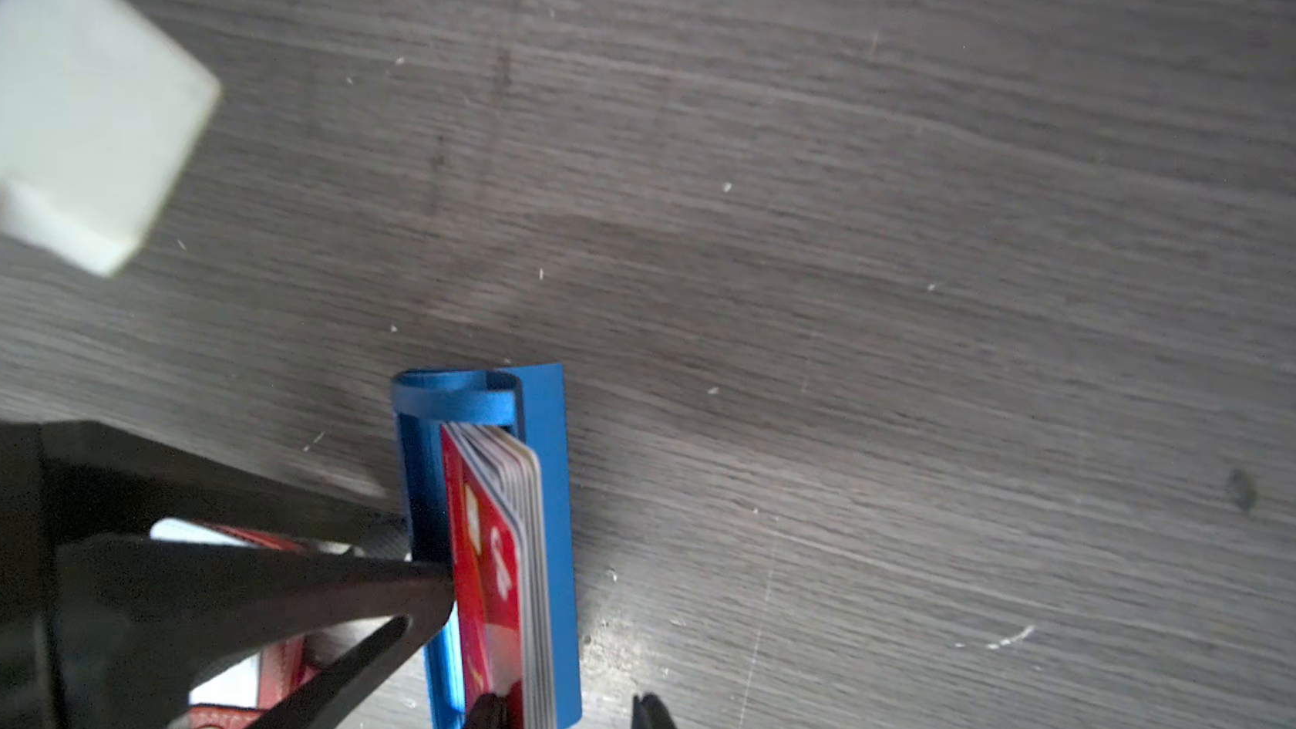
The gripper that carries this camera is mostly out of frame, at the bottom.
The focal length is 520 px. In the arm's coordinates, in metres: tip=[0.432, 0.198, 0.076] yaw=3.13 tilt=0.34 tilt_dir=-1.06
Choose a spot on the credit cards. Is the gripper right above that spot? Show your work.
Credit cards: at (536, 565)
Where the gripper would land: (609, 568)
Error right in the image ≈ -0.006 m
Error up in the image ≈ 0.029 m
Image right, in the arm's axes = (cos(yaw), sin(yaw)) = (cos(3.13), sin(3.13)) = (-1.000, 0.012)
Image up, in the arm's axes = (-sin(yaw), cos(yaw)) = (-0.012, -1.000)
Move = error right · image right + error up · image up = -0.006 · (-1.000, 0.012) + 0.029 · (-0.012, -1.000) = (0.006, -0.029) m
Target = tip + move = (0.432, 0.198) + (0.006, -0.029) = (0.438, 0.169) m
Length of the move = √(0.006² + (-0.029)²) = 0.030 m
Lined up (within 0.02 m)? 0.030 ≥ 0.02, so no
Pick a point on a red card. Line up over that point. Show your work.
Red card: at (477, 646)
Where the gripper would land: (609, 568)
Error right in the image ≈ -0.023 m
Error up in the image ≈ 0.004 m
Image right, in the arm's axes = (cos(yaw), sin(yaw)) = (cos(3.13), sin(3.13)) = (-1.000, 0.012)
Image up, in the arm's axes = (-sin(yaw), cos(yaw)) = (-0.012, -1.000)
Move = error right · image right + error up · image up = -0.023 · (-1.000, 0.012) + 0.004 · (-0.012, -1.000) = (0.023, -0.004) m
Target = tip + move = (0.432, 0.198) + (0.023, -0.004) = (0.455, 0.194) m
Length of the move = √(0.023² + (-0.004)²) = 0.023 m
Lined up to begin with (within 0.02 m)? 0.023 ≥ 0.02, so no
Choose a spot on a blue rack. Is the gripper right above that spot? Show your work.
Blue rack: at (547, 420)
Where the gripper would land: (609, 568)
Error right in the image ≈ -0.011 m
Error up in the image ≈ 0.047 m
Image right, in the arm's axes = (cos(yaw), sin(yaw)) = (cos(3.13), sin(3.13)) = (-1.000, 0.012)
Image up, in the arm's axes = (-sin(yaw), cos(yaw)) = (-0.012, -1.000)
Move = error right · image right + error up · image up = -0.011 · (-1.000, 0.012) + 0.047 · (-0.012, -1.000) = (0.010, -0.047) m
Target = tip + move = (0.432, 0.198) + (0.010, -0.047) = (0.442, 0.151) m
Length of the move = √(0.010² + (-0.047)²) = 0.048 m
Lined up (within 0.02 m)? 0.048 ≥ 0.02, so no
